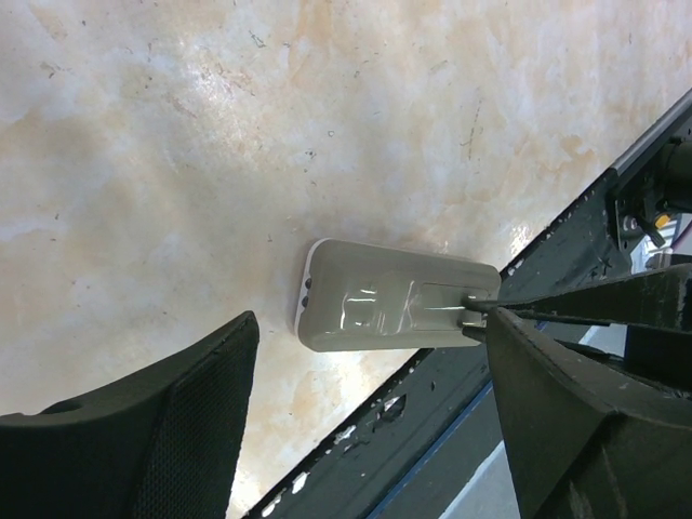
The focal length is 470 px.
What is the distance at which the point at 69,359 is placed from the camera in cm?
16.1

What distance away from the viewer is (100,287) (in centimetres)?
16.1

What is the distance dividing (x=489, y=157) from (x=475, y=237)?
0.157ft

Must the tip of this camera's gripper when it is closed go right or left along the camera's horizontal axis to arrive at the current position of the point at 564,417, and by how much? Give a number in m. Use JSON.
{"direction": "right", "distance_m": 0.033}

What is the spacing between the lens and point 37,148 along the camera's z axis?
0.143 metres

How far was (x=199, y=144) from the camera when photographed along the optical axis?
0.171 m

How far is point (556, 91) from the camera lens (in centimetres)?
29.7

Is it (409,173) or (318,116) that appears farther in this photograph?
(409,173)

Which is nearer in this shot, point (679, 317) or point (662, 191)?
point (679, 317)

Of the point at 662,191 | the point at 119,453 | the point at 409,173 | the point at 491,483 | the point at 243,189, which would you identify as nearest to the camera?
the point at 119,453

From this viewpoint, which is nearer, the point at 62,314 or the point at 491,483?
the point at 62,314

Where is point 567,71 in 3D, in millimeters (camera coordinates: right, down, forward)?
(147, -124, 299)

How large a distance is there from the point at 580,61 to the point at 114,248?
30.7 centimetres

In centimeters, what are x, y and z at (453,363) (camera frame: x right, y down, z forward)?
(6.7, 6.5, 28.8)

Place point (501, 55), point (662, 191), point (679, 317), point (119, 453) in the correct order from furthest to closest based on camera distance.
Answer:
point (662, 191) → point (501, 55) → point (679, 317) → point (119, 453)

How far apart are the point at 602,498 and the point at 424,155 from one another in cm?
18.9

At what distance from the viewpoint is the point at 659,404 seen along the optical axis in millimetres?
71

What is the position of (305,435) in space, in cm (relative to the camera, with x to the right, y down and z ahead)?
(-2.0, 8.6, 23.0)

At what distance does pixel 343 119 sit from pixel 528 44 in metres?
0.144

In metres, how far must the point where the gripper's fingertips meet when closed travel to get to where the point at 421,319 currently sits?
0.086

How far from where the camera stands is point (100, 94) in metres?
0.150

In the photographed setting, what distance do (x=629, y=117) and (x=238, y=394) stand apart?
0.387 m

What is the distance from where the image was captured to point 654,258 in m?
0.439

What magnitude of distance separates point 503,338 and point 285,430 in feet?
0.435

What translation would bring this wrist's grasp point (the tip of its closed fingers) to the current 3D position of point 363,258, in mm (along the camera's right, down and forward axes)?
(-1, -20, 58)

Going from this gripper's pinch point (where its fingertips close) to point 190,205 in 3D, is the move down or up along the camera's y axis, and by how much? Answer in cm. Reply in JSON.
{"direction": "up", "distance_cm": 3.9}

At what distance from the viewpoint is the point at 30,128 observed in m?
0.141
